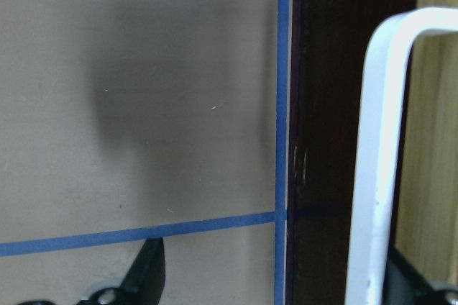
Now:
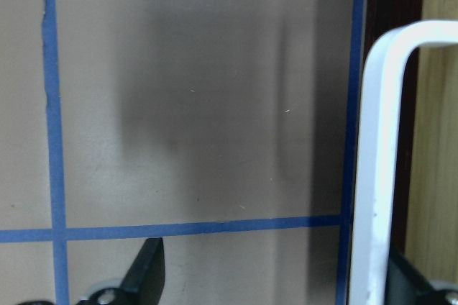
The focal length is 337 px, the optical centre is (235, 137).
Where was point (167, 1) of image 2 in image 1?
out of view
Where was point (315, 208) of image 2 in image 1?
[248, 207]
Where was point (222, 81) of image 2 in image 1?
[139, 78]
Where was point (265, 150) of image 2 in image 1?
[192, 150]
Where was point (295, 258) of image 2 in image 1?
[230, 259]
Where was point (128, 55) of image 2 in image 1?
[28, 52]
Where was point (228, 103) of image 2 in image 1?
[147, 102]
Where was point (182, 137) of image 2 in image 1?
[98, 140]
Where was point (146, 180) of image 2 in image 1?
[59, 188]
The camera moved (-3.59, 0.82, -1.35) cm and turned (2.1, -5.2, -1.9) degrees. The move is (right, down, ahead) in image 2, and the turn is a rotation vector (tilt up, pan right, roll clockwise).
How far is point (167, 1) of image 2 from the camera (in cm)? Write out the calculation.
Same point in image 1: out of view, so can't triangulate
Estimated depth: about 25.2 cm
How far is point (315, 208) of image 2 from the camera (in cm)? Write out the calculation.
Same point in image 1: (248, 207)
Lens distortion: small
With the camera's turn undone = (248, 207) rotated by (-2.1, 5.2, 1.9) degrees = (276, 221)
Parallax in x = 276 - 315 = -39 px
Pixels from centre = 276 - 235 = 41 px
Depth = (focal length * move right - pixels from centre * move ahead) / parallax = (337 * (-3.59) - 41 * (-1.35)) / (-39) = (-1209.83 - (-55.35)) / (-39) = -1154.48 / (-39) = 29.6 cm
